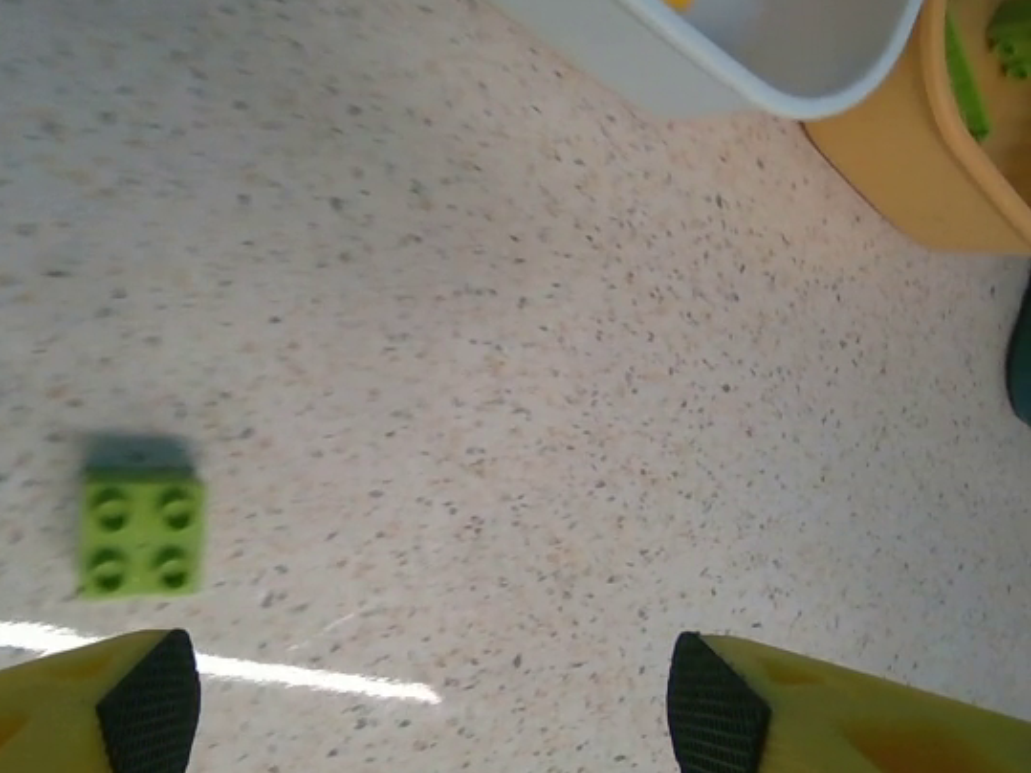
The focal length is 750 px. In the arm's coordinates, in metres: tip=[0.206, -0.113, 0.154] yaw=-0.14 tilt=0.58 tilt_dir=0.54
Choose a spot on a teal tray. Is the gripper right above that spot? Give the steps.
Teal tray: at (1026, 351)
Spot straight below the gripper: (218, 459)
Error right in the image ≈ 0.394 m
Error up in the image ≈ 0.021 m
Image right, in the arm's axes = (cos(yaw), sin(yaw)) = (cos(-0.14), sin(-0.14)) = (0.990, -0.140)
Image up, in the arm's axes = (-sin(yaw), cos(yaw)) = (0.140, 0.990)
Move = error right × image right + error up × image up = 0.394 × (0.990, -0.140) + 0.021 × (0.140, 0.990) = (0.393, -0.034) m
New position = tip + move = (0.206, -0.113) + (0.393, -0.034) = (0.599, -0.147) m
Distance to move = √(0.393² + (-0.034)²) = 0.394 m
Lined up (within 0.02 m)? 0.394 ≥ 0.02, so no
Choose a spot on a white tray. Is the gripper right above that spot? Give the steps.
White tray: at (731, 35)
Spot straight below the gripper: (218, 459)
Error right in the image ≈ 0.192 m
Error up in the image ≈ 0.145 m
Image right, in the arm's axes = (cos(yaw), sin(yaw)) = (cos(-0.14), sin(-0.14)) = (0.990, -0.140)
Image up, in the arm's axes = (-sin(yaw), cos(yaw)) = (0.140, 0.990)
Move = error right × image right + error up × image up = 0.192 × (0.990, -0.140) + 0.145 × (0.140, 0.990) = (0.210, 0.117) m
New position = tip + move = (0.206, -0.113) + (0.210, 0.117) = (0.416, 0.004) m
Distance to move = √(0.210² + 0.117²) = 0.240 m
Lined up (within 0.02 m)? 0.240 ≥ 0.02, so no
